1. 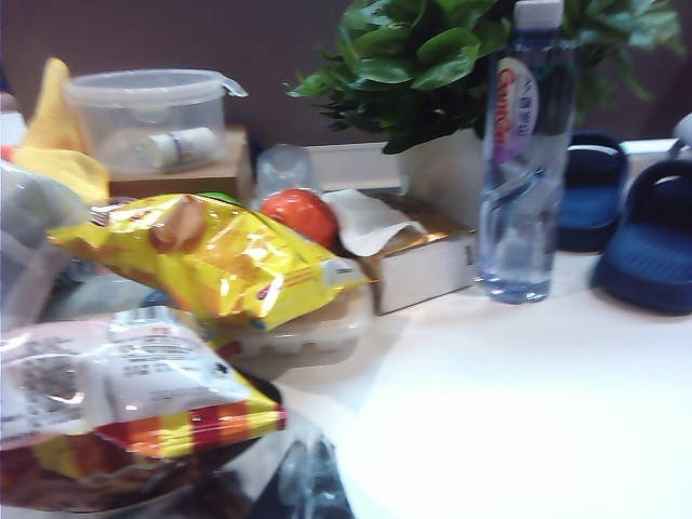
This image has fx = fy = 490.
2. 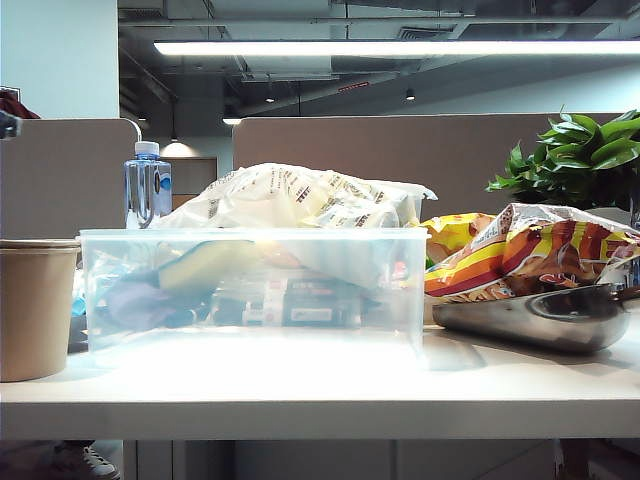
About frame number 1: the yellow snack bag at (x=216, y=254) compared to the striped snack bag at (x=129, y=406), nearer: the striped snack bag
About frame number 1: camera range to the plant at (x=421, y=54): 14.2 inches
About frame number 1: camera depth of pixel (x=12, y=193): 12.6 inches
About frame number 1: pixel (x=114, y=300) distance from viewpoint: 16.0 inches
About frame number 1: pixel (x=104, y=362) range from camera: 7.7 inches
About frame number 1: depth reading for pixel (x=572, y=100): 13.6 inches
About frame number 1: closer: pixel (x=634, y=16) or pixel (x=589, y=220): pixel (x=634, y=16)
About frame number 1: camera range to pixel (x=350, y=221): 17.3 inches
